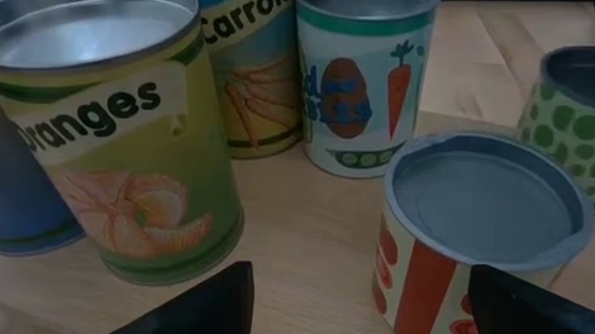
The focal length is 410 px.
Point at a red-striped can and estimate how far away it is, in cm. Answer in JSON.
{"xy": [482, 254], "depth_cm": 12.0}
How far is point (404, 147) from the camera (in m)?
0.15
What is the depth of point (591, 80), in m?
0.19
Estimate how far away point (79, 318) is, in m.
0.16
